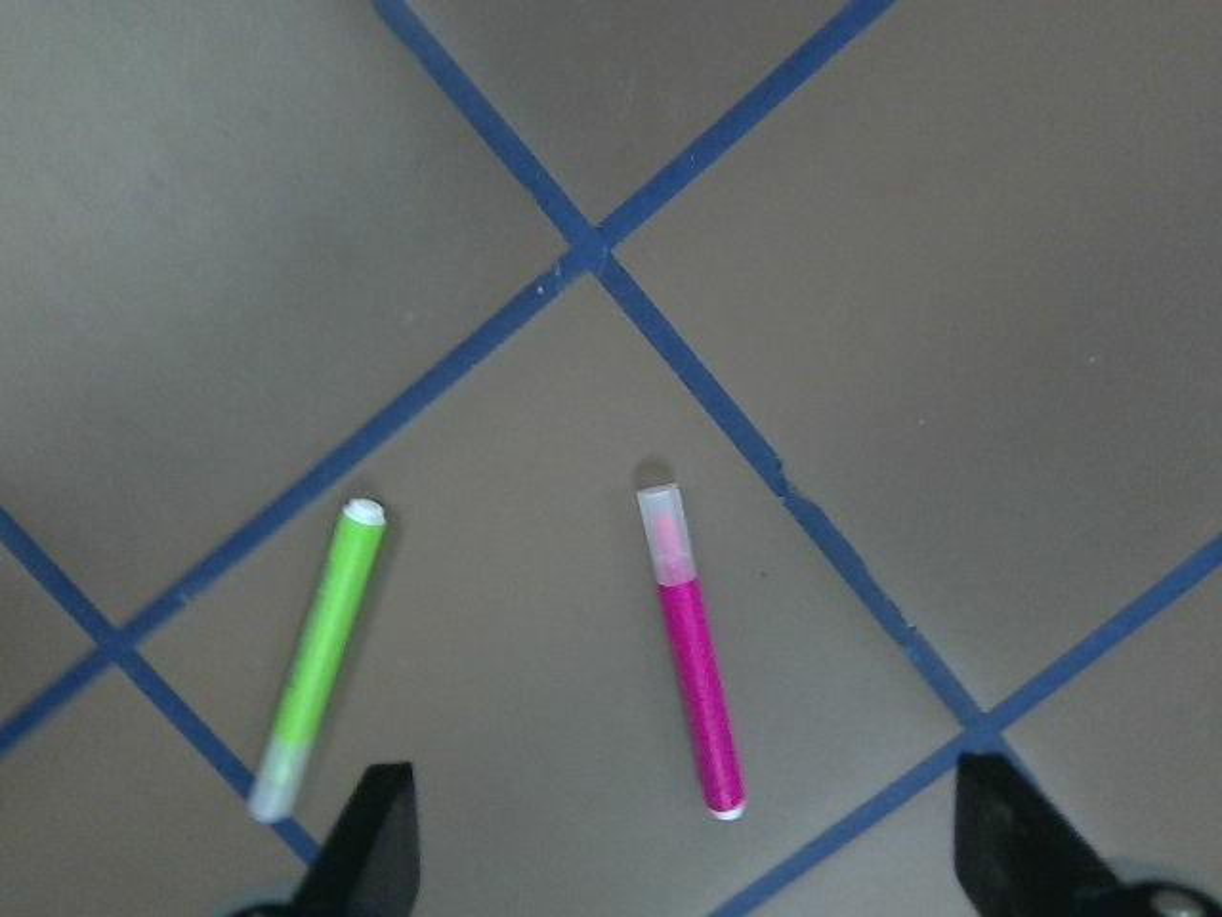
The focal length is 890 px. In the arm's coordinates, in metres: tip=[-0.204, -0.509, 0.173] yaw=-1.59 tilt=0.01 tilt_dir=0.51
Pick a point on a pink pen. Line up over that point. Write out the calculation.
Pink pen: at (663, 520)
Where the gripper would land: (650, 569)
Error right in the image ≈ 0.005 m
Error up in the image ≈ 0.018 m
Image right, in the arm's axes = (cos(yaw), sin(yaw)) = (cos(-1.59), sin(-1.59)) = (-0.019, -1.000)
Image up, in the arm's axes = (-sin(yaw), cos(yaw)) = (1.000, -0.019)
Move = error right × image right + error up × image up = 0.005 × (-0.019, -1.000) + 0.018 × (1.000, -0.019) = (0.018, -0.005) m
Goal = tip + move = (-0.204, -0.509) + (0.018, -0.005) = (-0.186, -0.514) m
Length of the move = √(0.018² + (-0.005)²) = 0.019 m
Lined up already (within 0.02 m)? 0.019 < 0.02, so yes
